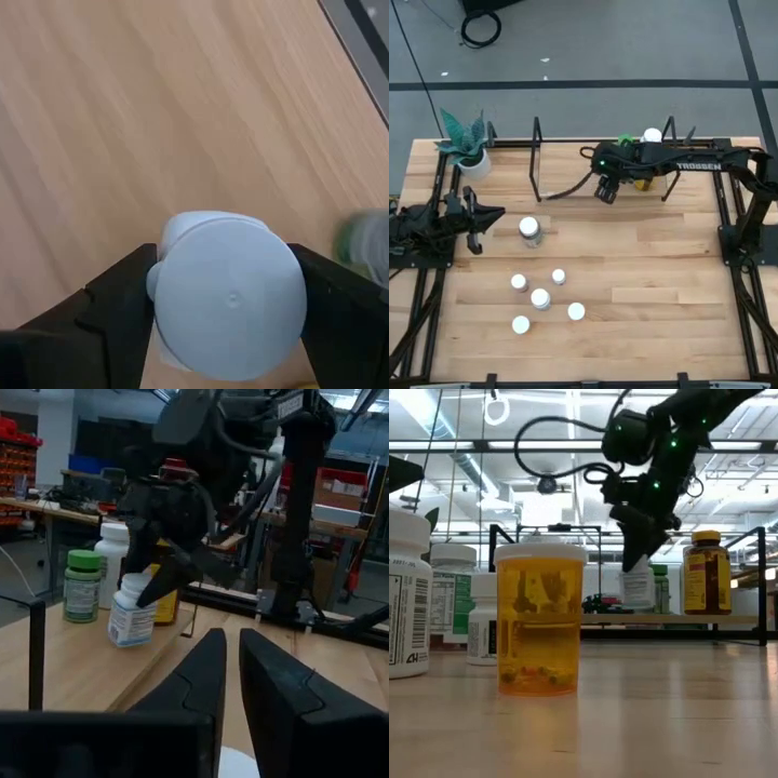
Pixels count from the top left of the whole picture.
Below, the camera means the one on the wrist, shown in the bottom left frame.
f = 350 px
A grasp on the green bottle at [82, 586] requires a jaw opening of about 1.8 in.
Measured from the camera, the small white medicine bottle at [131, 615] is 16.9 in away.
The length of the green bottle at [82, 586] is about 4.0 in.
